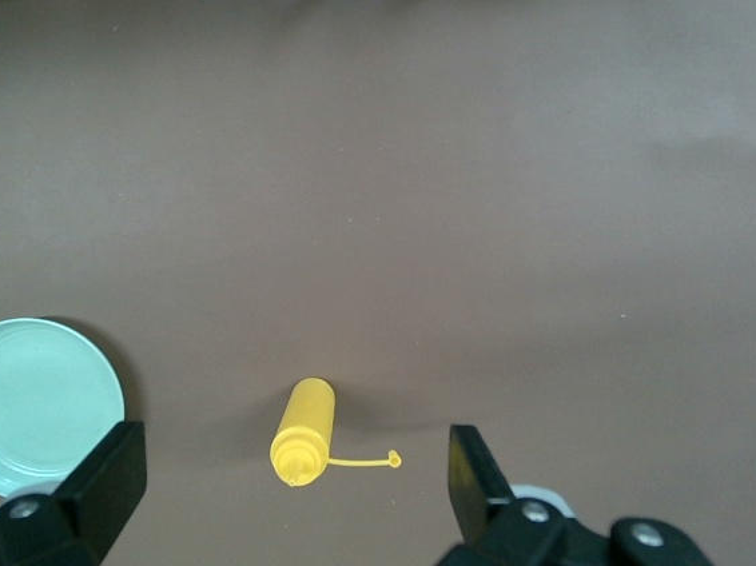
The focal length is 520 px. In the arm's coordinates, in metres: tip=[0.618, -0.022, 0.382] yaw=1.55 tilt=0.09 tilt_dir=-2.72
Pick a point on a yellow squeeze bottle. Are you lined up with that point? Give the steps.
Yellow squeeze bottle: pixel (301, 442)
Where the gripper would land: (337, 293)
Offset right in the image: about -0.027 m
Offset up in the image: about -0.104 m
Image right, in the arm's axes = (cos(yaw), sin(yaw)) = (cos(1.55), sin(1.55)) = (0.021, 1.000)
Image up, in the arm's axes = (-sin(yaw), cos(yaw)) = (-1.000, 0.021)
Move = offset right * image right + offset up * image up = -0.027 * (0.021, 1.000) + (-0.104) * (-1.000, 0.021) = (0.103, -0.029) m
Goal = tip + move = (0.618, -0.022) + (0.103, -0.029) = (0.721, -0.051) m
Distance to move = sqrt(0.103^2 + (-0.029)^2) = 0.107 m
Lined up (within 0.02 m)? 0.107 >= 0.02, so no
